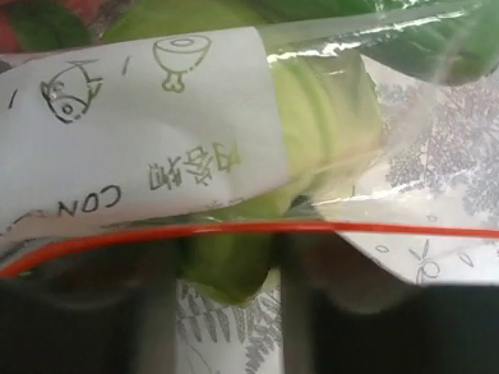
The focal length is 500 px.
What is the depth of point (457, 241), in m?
0.196
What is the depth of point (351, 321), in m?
0.045
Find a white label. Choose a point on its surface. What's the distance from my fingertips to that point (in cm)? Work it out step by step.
Where the fingertips would meet: pixel (233, 194), depth ≈ 14.9 cm
White label: pixel (82, 142), depth ≈ 9.2 cm
Forward = object depth − fingertip depth = 9.2 − 14.9 = -5.7 cm
Right of the fingertips ≈ -2.7 cm
Down from the fingertips ≈ -1.7 cm
Distance = √(forward² + right² + down²) = √((-5.7)² + (-2.7)² + (-1.7)²) = 6.5 cm
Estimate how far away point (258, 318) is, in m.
0.182
